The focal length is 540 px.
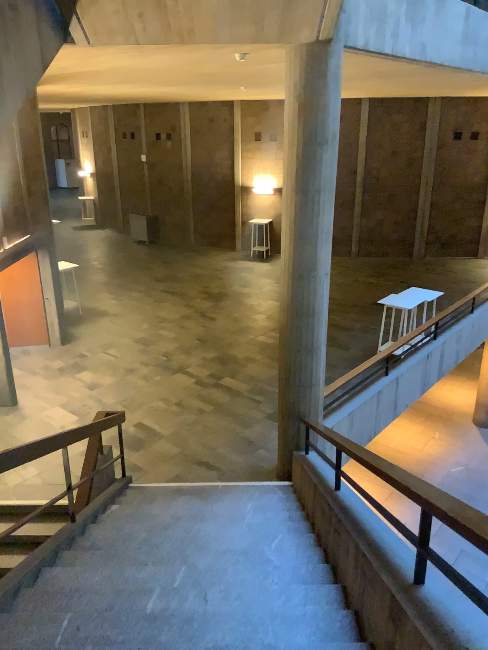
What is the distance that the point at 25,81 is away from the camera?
3.89 m

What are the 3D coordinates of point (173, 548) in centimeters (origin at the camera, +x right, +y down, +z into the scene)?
(-52, 170, 396)

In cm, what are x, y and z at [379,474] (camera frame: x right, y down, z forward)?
(62, 72, 247)

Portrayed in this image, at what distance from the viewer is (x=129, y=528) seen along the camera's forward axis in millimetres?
4488

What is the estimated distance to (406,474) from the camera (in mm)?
2227

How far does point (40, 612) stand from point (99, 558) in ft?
2.81

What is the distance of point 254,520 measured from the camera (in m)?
4.75

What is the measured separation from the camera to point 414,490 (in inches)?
81.2

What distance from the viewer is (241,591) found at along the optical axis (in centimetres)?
312

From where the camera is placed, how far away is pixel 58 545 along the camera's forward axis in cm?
389

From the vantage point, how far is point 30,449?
349cm

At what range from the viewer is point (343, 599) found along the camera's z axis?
3.03 meters

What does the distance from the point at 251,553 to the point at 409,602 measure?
6.49ft

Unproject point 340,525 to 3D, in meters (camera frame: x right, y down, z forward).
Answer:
(0.61, 1.30, 3.37)
